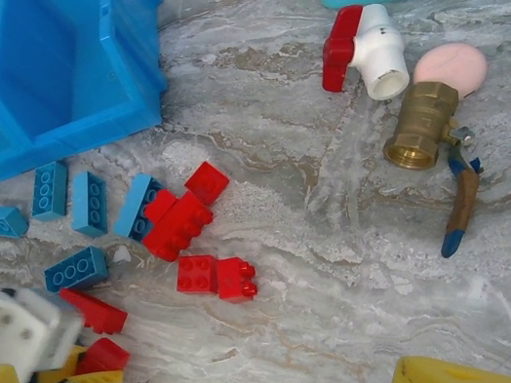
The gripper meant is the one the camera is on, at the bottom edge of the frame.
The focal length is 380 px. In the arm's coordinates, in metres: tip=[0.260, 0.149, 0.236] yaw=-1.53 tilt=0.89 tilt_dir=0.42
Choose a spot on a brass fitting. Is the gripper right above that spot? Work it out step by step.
Brass fitting: at (425, 126)
Spot straight below the gripper: (331, 375)
Gap right in the image ≈ 0.093 m
Gap up in the image ≈ 0.167 m
Image right, in the arm's axes = (cos(yaw), sin(yaw)) = (cos(-1.53), sin(-1.53)) = (0.041, -0.999)
Image up, in the arm's axes = (-sin(yaw), cos(yaw)) = (0.999, 0.041)
Move = gap right × image right + gap up × image up = 0.093 × (0.041, -0.999) + 0.167 × (0.999, 0.041) = (0.171, -0.086) m
Goal = tip + move = (0.260, 0.149) + (0.171, -0.086) = (0.431, 0.063) m
Distance to move = √(0.171² + (-0.086)²) = 0.191 m
Lined up (within 0.02 m)? 0.191 ≥ 0.02, so no
